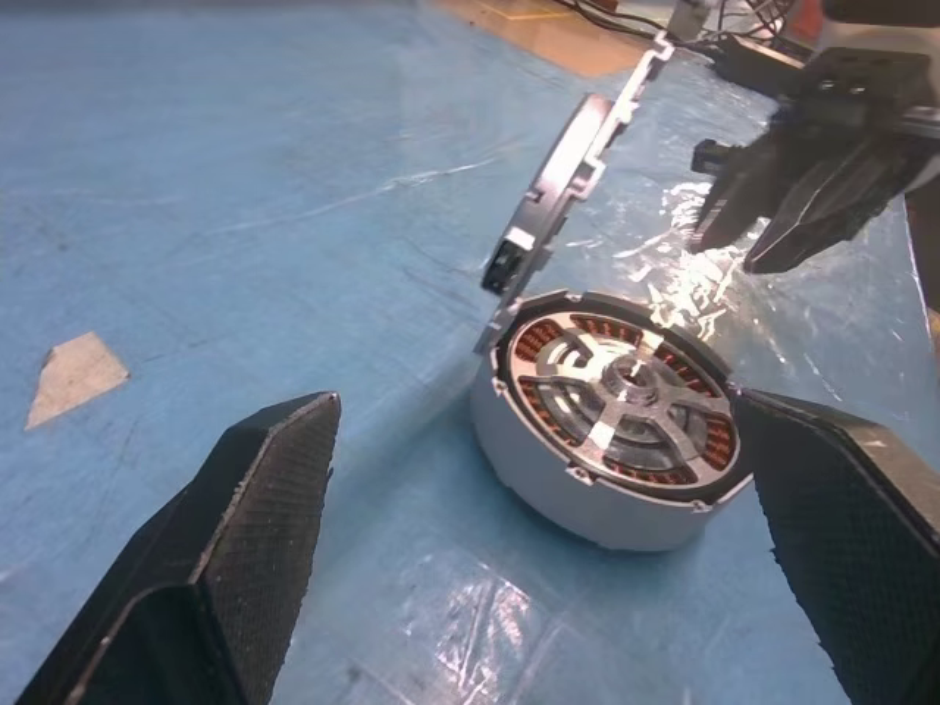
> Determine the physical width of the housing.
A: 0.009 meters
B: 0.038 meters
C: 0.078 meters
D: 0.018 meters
C
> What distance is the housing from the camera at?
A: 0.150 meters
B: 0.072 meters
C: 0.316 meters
A
